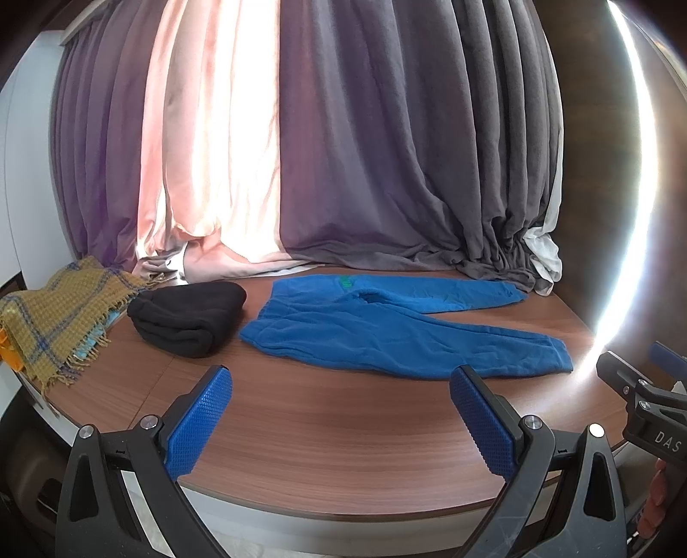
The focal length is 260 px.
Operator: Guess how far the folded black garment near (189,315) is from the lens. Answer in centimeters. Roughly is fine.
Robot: 44 cm.
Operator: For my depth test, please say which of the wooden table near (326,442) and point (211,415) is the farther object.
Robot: The wooden table near (326,442).
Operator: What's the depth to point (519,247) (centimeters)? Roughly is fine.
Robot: 59 cm.
